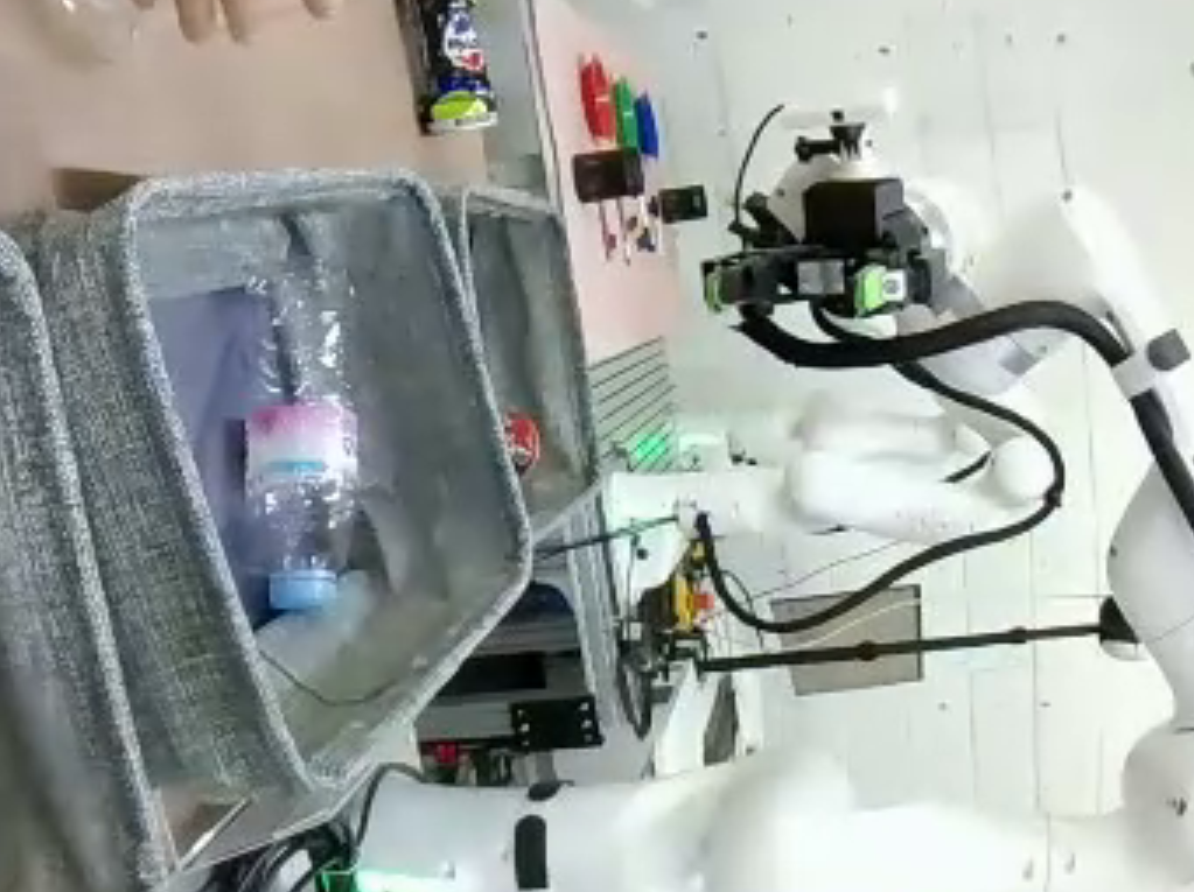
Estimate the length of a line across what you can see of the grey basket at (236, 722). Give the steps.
Actual size ≈ 22.7 cm
Edges: (227, 176), (366, 765)
Size in pixels = √((366 − 227)² + (765 − 176)²) = 605 px
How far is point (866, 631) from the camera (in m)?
2.631
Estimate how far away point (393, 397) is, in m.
0.671
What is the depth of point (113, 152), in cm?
51.1
